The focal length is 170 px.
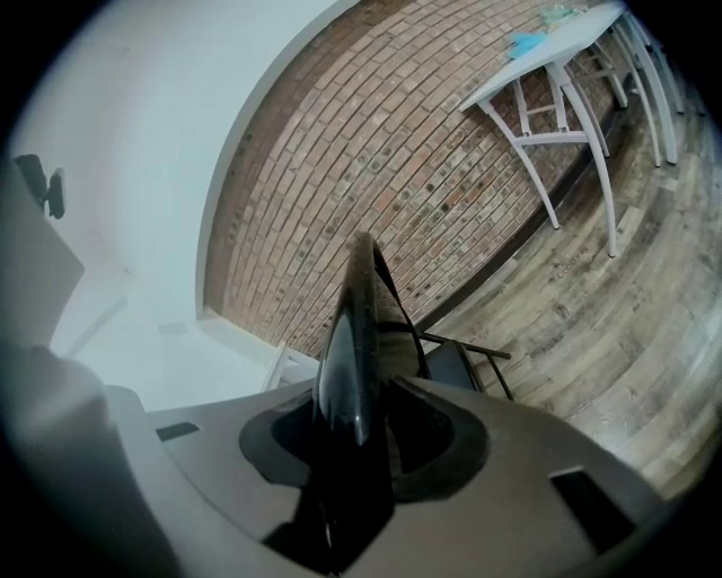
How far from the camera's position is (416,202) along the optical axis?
0.664 m

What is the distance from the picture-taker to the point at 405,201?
664mm

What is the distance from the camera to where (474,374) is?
0.334m

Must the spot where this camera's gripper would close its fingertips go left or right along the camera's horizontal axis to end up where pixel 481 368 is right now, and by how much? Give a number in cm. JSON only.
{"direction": "right", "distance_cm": 51.5}

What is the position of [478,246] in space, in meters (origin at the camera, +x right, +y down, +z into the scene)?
(0.577, -0.231, 0.750)

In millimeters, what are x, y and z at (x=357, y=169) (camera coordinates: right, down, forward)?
(-33, -499, 602)

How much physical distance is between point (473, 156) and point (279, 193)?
34.03 inches

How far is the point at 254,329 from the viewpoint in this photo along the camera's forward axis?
1.138 m

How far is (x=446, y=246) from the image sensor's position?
0.763 m

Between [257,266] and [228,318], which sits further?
[228,318]

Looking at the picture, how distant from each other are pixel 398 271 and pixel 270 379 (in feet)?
2.747

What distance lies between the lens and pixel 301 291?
0.938 m

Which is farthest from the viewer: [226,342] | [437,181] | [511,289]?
[226,342]

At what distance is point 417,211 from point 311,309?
0.794 metres

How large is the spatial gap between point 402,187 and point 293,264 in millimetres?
640

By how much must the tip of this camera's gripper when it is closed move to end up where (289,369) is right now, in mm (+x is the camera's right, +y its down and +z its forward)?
(-575, 543, 1065)

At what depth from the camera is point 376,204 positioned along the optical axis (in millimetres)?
679

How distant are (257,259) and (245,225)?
7.57 inches

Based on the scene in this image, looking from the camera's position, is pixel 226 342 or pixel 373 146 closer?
pixel 373 146

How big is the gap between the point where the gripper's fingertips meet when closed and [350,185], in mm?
731

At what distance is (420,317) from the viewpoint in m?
1.013

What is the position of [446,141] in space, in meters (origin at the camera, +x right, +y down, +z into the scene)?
(0.329, -0.612, 0.513)

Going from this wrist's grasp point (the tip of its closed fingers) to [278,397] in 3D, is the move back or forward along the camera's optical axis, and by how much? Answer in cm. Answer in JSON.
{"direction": "back", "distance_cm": 3.7}

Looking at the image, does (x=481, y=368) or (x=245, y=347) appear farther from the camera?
(x=245, y=347)

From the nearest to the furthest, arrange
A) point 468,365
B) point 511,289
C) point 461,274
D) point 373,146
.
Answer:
point 468,365 < point 373,146 < point 511,289 < point 461,274

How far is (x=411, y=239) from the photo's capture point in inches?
29.80

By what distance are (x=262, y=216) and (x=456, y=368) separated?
971mm
